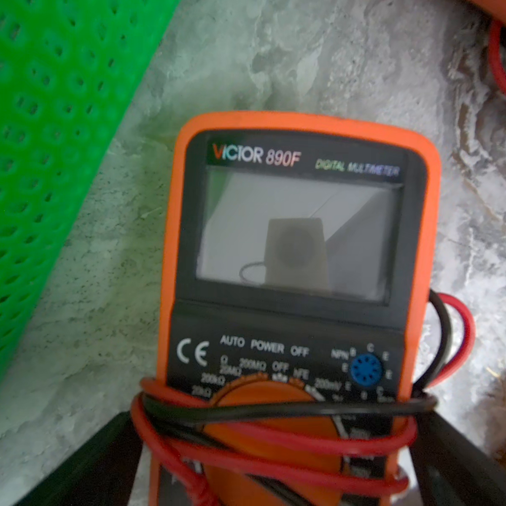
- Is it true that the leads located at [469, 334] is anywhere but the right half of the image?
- No.
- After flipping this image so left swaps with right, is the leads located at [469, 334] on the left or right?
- Left.
